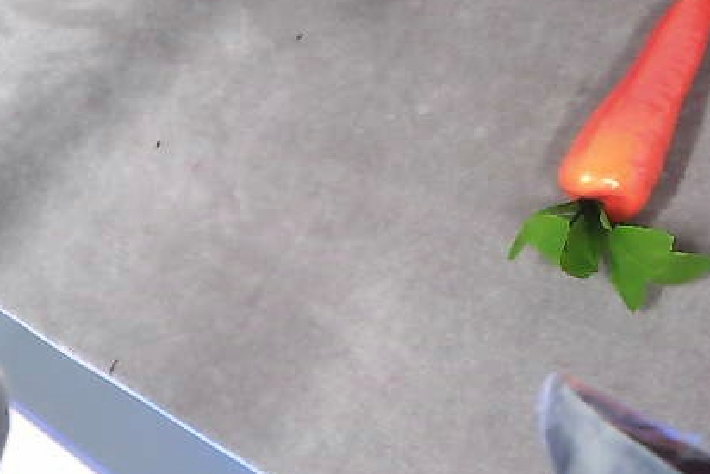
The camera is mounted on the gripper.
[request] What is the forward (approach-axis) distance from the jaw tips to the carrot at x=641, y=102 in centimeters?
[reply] 24.8 centimetres
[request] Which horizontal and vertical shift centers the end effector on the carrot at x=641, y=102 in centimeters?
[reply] Right by 16.9 centimetres / up by 0.4 centimetres
